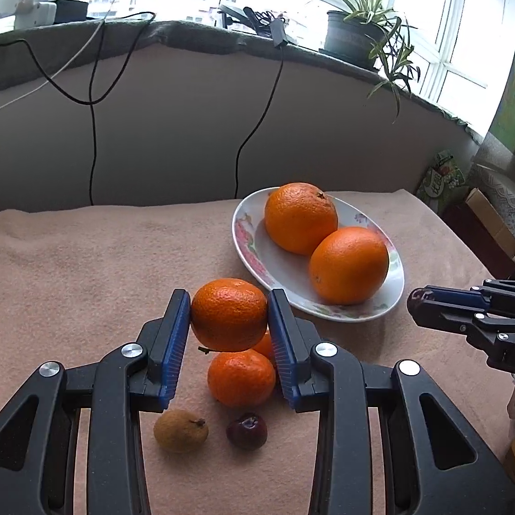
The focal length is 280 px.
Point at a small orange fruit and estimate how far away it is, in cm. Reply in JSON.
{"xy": [301, 215], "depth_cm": 23.7}
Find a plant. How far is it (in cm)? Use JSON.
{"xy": [393, 50], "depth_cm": 35.4}
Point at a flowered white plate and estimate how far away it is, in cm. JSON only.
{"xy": [273, 266], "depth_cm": 24.4}
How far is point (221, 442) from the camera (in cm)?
13.0
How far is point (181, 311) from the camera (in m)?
0.103
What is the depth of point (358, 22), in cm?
40.9
